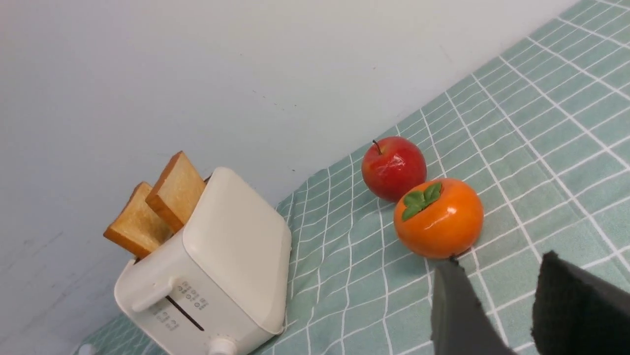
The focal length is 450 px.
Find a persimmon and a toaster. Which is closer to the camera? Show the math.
Persimmon: pixel (438, 220), depth ~ 39.7 cm
Toaster: pixel (216, 266), depth ~ 46.8 cm
Comparison: 39.7 < 46.8
Answer: persimmon
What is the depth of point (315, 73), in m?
0.76
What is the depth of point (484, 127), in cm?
56.5
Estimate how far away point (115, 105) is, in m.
0.81
